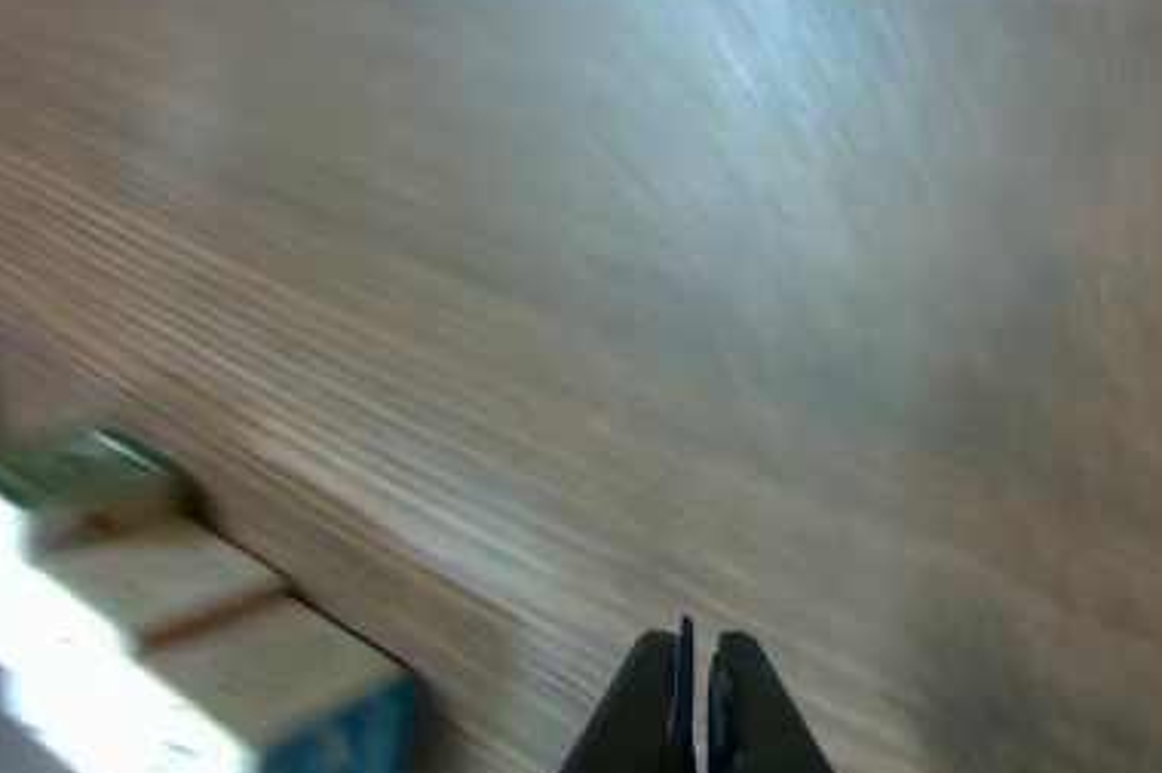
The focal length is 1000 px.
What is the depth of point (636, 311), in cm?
13.1
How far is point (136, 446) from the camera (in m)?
0.190
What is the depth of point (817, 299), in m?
0.118
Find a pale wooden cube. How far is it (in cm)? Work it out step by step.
Position in the image: (268, 703)
Edge pixels: (121, 734), (409, 734)
Apparent size = 409 - 121 = 288 px
True size ≈ 4.2 cm
Distance from the camera = focal length * true size / apparent size = 1000 * 4.2 / 288 = 14.6 cm
